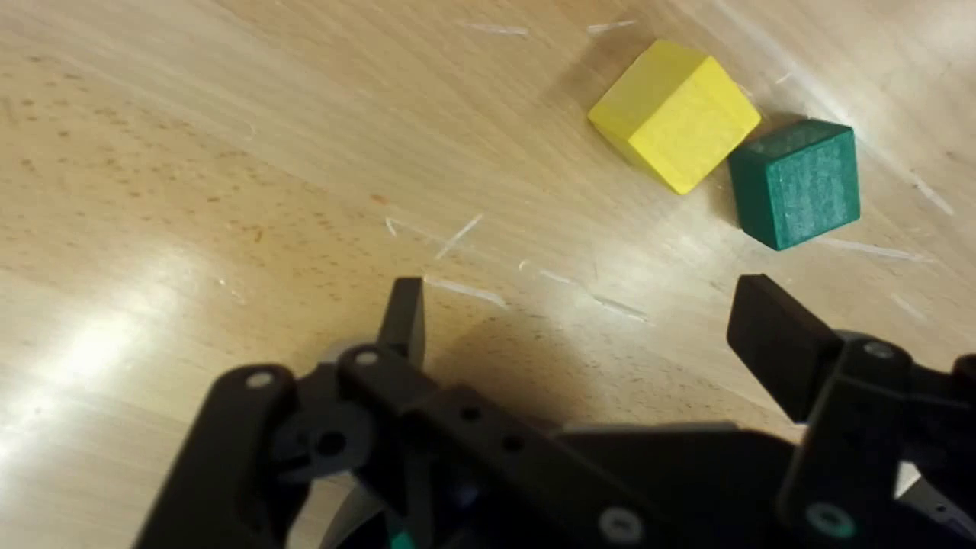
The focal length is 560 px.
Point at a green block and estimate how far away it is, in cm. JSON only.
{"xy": [794, 166], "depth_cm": 22.0}
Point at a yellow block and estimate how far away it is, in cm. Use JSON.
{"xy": [675, 115], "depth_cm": 19.8}
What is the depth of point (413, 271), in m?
0.24
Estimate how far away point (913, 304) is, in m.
0.29
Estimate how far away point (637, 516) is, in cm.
6.9
